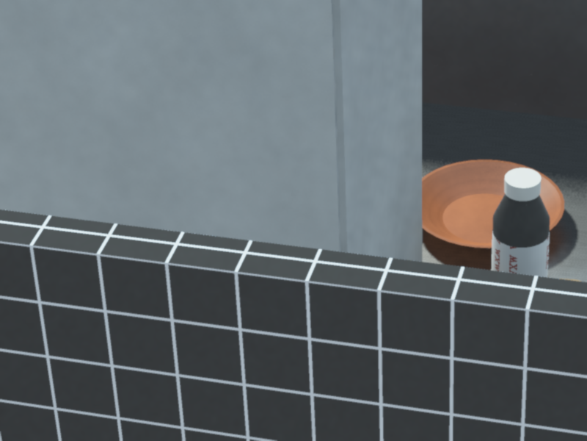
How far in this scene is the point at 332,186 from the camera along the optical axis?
1263 millimetres

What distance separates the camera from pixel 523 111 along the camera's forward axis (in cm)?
200.9

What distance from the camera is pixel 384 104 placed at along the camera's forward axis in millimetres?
1359

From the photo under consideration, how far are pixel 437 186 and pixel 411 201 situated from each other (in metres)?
0.256

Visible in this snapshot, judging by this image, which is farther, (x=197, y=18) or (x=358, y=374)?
(x=197, y=18)

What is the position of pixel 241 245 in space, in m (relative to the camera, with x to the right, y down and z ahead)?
(-0.020, 0.009, 0.700)

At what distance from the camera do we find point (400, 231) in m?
1.478

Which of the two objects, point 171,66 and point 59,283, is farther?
point 171,66

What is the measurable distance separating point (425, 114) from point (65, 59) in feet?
2.270

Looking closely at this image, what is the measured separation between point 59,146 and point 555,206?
0.577 m

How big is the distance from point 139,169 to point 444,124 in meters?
0.633

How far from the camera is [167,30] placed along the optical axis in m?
1.228

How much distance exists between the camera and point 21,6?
1.248 meters

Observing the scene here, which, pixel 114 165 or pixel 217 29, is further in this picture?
pixel 114 165

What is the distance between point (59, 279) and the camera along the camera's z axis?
71.1 cm

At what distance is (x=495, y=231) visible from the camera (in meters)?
1.572

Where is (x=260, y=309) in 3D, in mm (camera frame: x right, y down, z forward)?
(-12, 33, 693)
